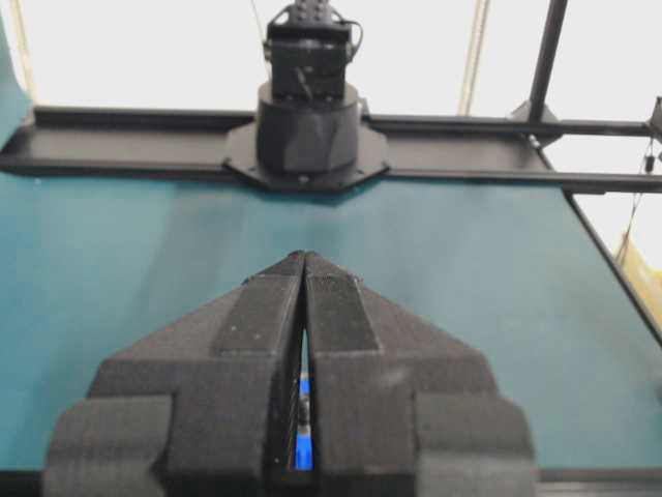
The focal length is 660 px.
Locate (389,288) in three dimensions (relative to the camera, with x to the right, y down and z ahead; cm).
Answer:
(6.7, 4.2, 62.6)

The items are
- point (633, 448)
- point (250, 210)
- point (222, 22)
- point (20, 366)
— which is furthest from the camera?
point (222, 22)

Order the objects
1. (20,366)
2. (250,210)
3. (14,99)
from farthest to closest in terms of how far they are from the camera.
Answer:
(14,99)
(250,210)
(20,366)

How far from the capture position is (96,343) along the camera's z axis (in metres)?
0.549

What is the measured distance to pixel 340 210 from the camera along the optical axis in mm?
752

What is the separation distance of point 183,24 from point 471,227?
78.6cm

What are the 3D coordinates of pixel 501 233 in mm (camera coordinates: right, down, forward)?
(198, -12, 716)

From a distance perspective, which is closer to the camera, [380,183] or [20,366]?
[20,366]

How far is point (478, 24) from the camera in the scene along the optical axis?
1283mm

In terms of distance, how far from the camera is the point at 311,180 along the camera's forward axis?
78.3 centimetres

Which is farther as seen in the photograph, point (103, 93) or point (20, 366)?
point (103, 93)

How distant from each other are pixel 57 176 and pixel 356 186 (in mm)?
370

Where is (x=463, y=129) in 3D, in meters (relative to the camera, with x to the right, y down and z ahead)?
(0.212, -0.167, 0.963)

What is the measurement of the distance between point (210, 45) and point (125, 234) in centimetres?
68.9

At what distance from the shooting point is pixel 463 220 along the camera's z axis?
739mm

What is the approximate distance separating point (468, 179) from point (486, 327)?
0.960 ft

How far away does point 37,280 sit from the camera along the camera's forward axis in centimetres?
62.6

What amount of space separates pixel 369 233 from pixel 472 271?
119 millimetres

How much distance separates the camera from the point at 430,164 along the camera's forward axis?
870 millimetres

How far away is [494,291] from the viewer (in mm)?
625

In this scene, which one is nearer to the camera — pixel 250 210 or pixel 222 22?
pixel 250 210

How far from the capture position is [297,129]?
744mm

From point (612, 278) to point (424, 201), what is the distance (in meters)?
0.224
